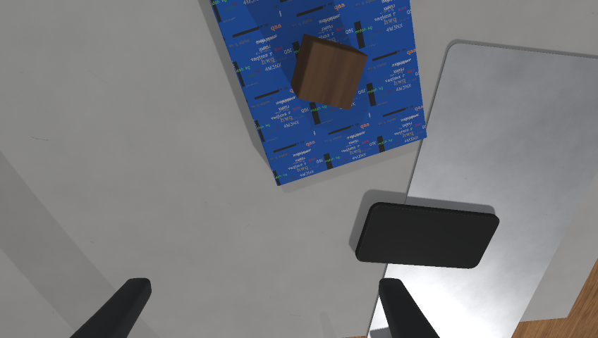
**Question:** how much do we shift the wrist sideways to center the fingers on the phone at (x=424, y=236)
(in inches) Number only. Count right as positive.
**Answer:** +5.9

**Question:** How far would the fingers have to move in a straight line to touch the book at (x=314, y=126) (inches)? Number only.
**Answer:** 9.2

**Question:** Determine the axial distance between the fingertips and the phone at (x=424, y=236). (in inches) Number only.
**Answer:** 11.2

**Question:** How big is the sideways gap from the hand to the block at (x=327, y=72), and which way (inches)? Number only. Use signs: + is right.
**Answer:** +1.2

**Question:** need to line up on the spot at pixel (x=25, y=86), how much each way
(in inches) Number only. Use signs: + is right and down.
**Answer:** [-8.2, -1.4]

